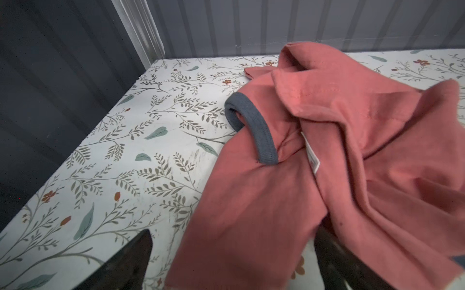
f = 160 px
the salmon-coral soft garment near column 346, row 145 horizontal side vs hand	Right
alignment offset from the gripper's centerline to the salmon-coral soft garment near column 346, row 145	7.3 cm right, then 4.1 cm up
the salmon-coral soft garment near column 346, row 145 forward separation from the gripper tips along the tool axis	3.0 cm
